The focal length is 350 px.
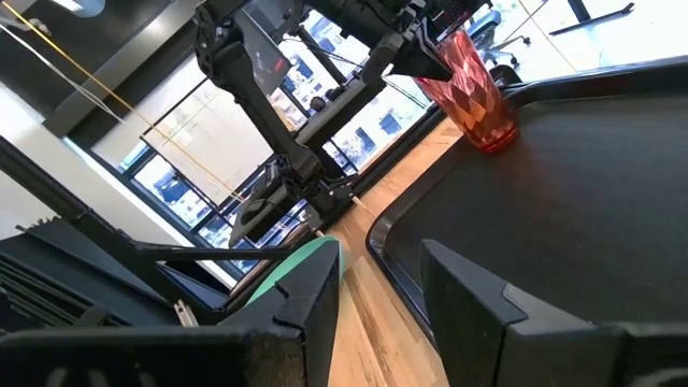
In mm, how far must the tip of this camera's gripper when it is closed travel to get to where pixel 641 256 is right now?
240

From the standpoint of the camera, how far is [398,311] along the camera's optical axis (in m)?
0.39

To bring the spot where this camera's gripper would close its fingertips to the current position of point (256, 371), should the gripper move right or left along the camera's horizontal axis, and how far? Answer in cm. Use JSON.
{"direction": "left", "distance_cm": 2.0}

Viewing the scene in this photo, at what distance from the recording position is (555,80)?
482mm

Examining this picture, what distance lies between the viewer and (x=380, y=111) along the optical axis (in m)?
3.32

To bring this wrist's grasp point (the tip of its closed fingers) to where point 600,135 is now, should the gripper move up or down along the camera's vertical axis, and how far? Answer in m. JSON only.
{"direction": "up", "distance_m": 0.082}

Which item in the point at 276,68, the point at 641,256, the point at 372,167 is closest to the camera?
the point at 641,256

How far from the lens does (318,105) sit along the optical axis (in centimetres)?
148.7

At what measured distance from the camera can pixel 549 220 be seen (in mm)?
331

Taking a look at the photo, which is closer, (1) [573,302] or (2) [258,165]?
(1) [573,302]

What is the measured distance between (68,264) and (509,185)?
3.03 m

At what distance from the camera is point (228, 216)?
3416mm

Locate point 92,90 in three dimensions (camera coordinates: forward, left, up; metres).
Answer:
(3.061, 2.290, 0.929)

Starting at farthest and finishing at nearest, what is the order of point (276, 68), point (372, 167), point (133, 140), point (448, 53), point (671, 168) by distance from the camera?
point (133, 140) → point (276, 68) → point (372, 167) → point (448, 53) → point (671, 168)

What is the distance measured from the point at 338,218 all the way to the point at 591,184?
51.7 centimetres

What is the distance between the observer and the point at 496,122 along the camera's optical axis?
481 mm

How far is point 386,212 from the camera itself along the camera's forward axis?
56.8 centimetres

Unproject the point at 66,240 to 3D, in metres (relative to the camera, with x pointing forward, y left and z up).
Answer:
(2.592, 2.141, -0.338)

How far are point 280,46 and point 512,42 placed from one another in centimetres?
320.2

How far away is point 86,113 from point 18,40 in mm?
697

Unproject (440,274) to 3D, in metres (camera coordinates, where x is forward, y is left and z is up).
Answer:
(0.087, -0.022, -0.020)

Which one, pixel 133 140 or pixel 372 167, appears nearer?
pixel 372 167

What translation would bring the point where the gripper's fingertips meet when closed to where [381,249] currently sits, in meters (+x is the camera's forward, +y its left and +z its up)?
(0.404, -0.034, -0.062)

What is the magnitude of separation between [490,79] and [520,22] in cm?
370.8

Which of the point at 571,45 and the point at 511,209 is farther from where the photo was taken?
the point at 571,45

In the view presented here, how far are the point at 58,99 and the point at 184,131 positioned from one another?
3.568ft

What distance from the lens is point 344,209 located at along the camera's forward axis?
77.4 cm
